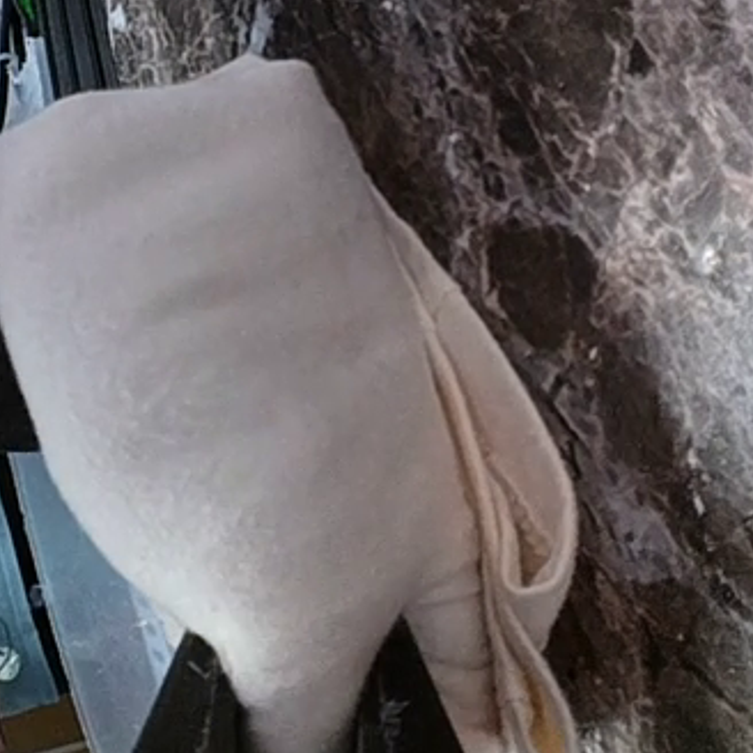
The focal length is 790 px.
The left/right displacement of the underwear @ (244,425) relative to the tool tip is 0.5cm to the left.
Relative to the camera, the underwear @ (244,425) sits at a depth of 8.1cm.
